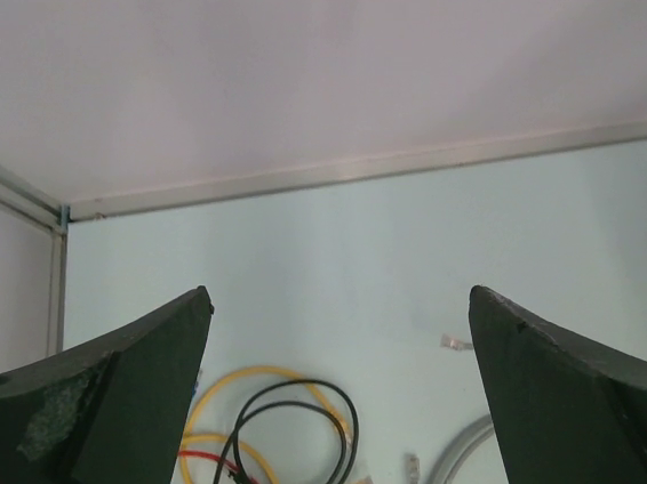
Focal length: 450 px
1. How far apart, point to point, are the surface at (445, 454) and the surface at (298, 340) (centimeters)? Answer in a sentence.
Taking depth into account, the surface at (445, 454) and the surface at (298, 340) are 19.4 cm apart.
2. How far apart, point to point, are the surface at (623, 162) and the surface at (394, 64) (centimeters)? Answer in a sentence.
Taking depth into account, the surface at (623, 162) and the surface at (394, 64) are 35.8 cm apart.
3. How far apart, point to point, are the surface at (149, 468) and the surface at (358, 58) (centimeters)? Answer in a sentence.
Taking depth into account, the surface at (149, 468) and the surface at (358, 58) are 36.0 cm apart.
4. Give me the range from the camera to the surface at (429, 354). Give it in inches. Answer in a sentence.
The range from the camera to the surface at (429, 354) is 19.1 in.
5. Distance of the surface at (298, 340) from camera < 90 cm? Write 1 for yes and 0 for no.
1
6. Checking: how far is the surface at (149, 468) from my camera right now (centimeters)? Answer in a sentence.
The estimated depth of the surface at (149, 468) from the camera is 10.5 cm.
